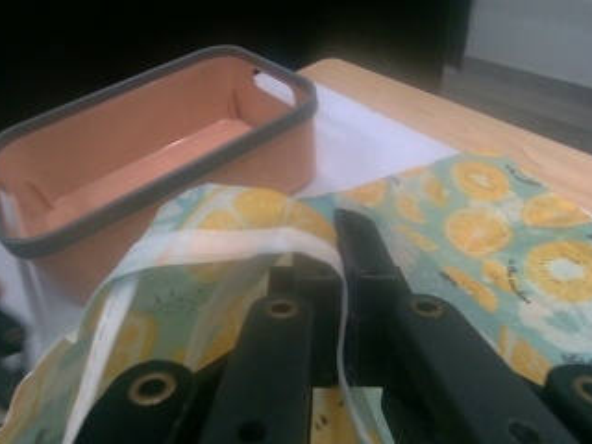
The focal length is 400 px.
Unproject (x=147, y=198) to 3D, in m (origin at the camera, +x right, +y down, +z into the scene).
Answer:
(-0.103, -0.016, 0.278)

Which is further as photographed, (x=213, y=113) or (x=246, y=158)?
(x=213, y=113)

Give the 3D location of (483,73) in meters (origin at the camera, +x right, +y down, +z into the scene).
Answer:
(0.777, -0.617, 1.659)

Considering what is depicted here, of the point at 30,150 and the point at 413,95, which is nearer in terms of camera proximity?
the point at 30,150

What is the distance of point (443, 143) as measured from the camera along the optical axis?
42.3cm

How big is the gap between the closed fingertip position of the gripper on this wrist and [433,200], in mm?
235

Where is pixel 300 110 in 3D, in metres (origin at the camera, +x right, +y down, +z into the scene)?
(0.004, -0.089, 0.321)

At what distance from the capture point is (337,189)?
37.8 centimetres

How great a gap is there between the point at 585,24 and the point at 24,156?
1.660 meters

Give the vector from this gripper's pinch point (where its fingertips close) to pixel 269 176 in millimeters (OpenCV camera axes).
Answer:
(-31, -45, 232)

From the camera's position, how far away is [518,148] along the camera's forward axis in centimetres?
40.3

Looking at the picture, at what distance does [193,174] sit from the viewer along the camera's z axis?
0.290m

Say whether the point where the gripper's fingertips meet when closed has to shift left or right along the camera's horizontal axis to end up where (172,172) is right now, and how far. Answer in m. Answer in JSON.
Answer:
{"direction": "left", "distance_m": 0.094}

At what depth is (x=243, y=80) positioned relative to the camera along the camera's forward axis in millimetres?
456

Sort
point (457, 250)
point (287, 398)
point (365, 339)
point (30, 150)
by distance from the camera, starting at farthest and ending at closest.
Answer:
1. point (30, 150)
2. point (457, 250)
3. point (365, 339)
4. point (287, 398)

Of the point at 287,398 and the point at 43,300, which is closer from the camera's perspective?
the point at 287,398

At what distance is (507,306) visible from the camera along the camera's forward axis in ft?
0.823

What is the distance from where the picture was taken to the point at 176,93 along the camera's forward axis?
1.477 feet

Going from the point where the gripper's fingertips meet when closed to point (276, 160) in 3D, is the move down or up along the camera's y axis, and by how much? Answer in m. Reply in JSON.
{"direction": "up", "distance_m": 0.058}

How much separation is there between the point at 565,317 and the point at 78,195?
0.449 meters

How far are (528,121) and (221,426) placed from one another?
1672mm

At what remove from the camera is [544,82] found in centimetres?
151.7

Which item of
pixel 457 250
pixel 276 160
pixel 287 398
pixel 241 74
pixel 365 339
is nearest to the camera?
pixel 287 398

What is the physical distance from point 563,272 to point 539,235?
0.111 feet

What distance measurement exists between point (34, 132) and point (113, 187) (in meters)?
0.090

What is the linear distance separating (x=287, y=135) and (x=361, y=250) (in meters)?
0.254

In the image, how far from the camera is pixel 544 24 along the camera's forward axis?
1418 mm
